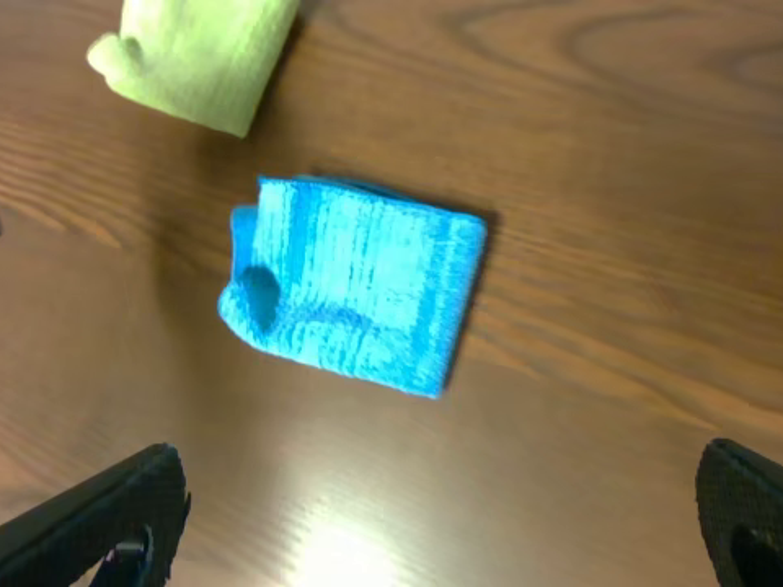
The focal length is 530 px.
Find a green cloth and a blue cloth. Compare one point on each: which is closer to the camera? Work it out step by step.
Green cloth: pixel (186, 62), depth ≈ 41.4 cm
Blue cloth: pixel (346, 292), depth ≈ 34.3 cm
Compare the depths: 34.3 < 41.4
Closer: blue cloth
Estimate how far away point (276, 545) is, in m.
0.341
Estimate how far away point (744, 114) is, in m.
0.349
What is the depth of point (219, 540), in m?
0.349
